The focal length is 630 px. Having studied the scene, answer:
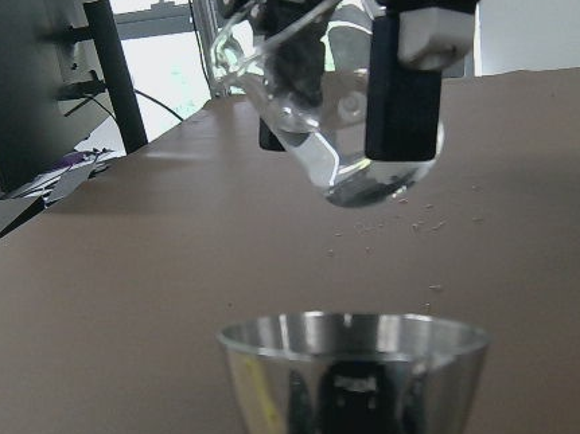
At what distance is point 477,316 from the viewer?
44.3cm

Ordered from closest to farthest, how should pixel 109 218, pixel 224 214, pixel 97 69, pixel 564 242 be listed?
1. pixel 564 242
2. pixel 224 214
3. pixel 109 218
4. pixel 97 69

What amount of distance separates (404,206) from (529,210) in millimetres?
121

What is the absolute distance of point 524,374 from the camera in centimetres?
38.1

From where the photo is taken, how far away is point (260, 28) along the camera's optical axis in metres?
0.19

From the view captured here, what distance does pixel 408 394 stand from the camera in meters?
0.20

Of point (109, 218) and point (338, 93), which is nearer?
point (338, 93)

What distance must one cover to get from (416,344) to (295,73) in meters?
0.16

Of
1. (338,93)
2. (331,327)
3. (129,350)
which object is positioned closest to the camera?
(338,93)

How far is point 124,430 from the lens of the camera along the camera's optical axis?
1.274 ft

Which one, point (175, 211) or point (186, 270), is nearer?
point (186, 270)

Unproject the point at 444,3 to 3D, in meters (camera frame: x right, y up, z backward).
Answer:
(0.037, 0.051, -0.150)

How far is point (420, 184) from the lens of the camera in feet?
2.27

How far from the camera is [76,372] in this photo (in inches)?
17.87

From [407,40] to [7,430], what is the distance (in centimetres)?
37.5

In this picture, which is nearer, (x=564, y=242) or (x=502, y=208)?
(x=564, y=242)

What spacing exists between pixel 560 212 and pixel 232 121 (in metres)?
0.66

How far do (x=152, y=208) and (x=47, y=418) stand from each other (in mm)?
369

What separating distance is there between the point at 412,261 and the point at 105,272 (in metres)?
0.29

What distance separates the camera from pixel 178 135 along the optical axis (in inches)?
42.25

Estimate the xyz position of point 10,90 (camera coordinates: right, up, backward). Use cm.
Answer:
(-35.8, 16.2, -80.1)

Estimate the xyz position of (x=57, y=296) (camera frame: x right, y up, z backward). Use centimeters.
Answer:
(-21.3, -7.3, -57.4)

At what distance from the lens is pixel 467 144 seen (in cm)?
79.3
